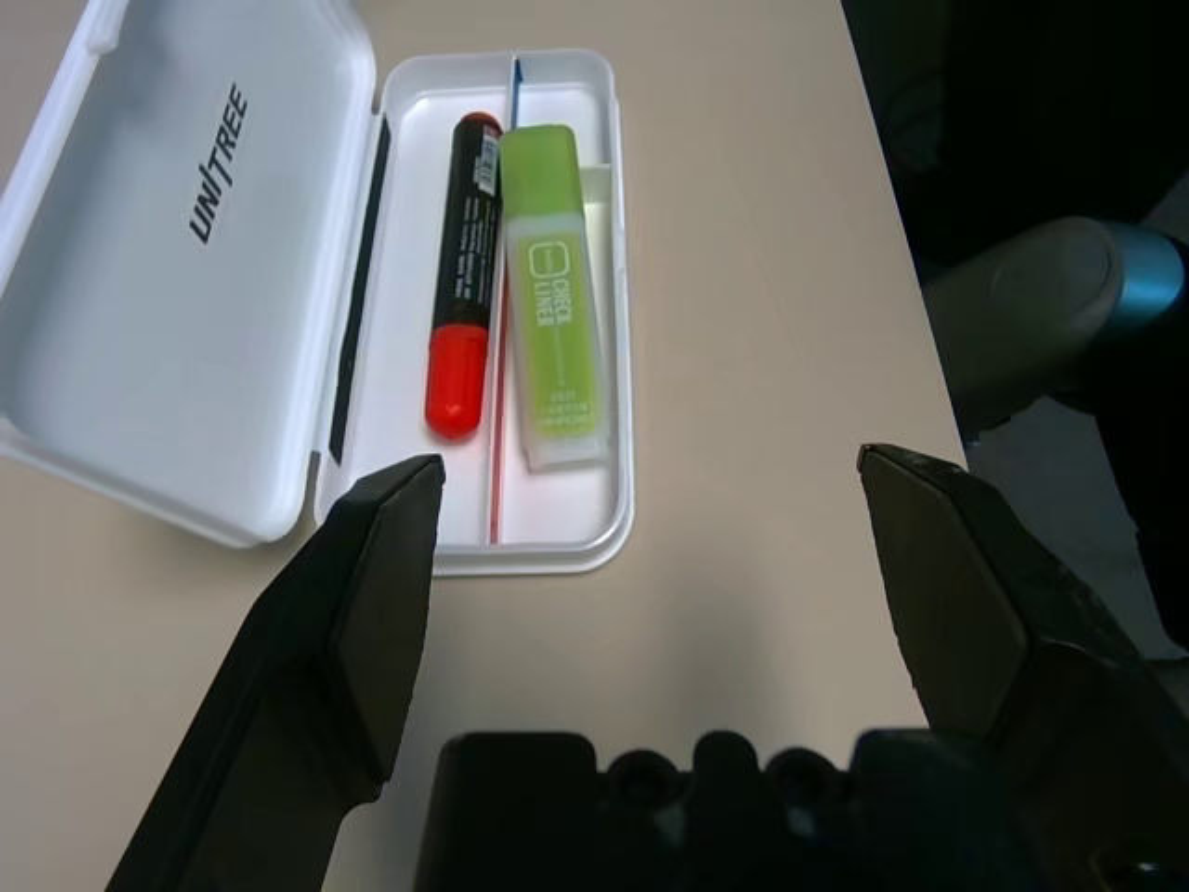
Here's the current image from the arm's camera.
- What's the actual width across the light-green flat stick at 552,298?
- 2.5 cm
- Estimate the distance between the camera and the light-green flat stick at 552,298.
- 22.4 cm
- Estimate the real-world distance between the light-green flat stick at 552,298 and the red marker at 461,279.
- 3.0 cm
